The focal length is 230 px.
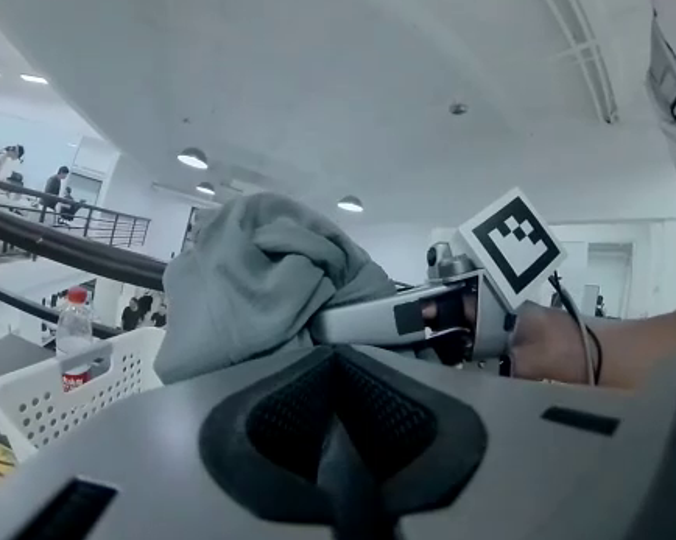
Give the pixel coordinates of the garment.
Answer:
(256, 277)

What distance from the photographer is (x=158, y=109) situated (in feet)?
9.313

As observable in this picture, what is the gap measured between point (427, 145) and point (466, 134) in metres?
0.628

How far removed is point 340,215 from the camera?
21.856 ft

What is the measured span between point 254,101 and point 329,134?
1296 millimetres

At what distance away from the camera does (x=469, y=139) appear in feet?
9.493

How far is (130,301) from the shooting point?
5.249 m

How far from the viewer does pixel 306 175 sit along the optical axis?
15.709 feet

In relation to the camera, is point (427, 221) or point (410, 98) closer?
point (410, 98)

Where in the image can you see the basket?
(89,392)

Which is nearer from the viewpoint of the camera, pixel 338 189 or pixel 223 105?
pixel 223 105

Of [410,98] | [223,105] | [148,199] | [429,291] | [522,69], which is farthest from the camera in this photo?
[148,199]

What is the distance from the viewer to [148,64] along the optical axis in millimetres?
1872

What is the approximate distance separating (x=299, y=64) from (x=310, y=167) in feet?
7.757

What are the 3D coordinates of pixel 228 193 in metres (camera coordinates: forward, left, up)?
(5.812, 3.034, 2.033)

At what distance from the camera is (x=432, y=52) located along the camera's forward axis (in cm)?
171.5

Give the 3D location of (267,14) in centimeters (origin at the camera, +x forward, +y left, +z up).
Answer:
(145.8, 70.4, 256.2)

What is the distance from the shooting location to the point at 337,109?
2808mm

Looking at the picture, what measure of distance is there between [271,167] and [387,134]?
270.1 centimetres
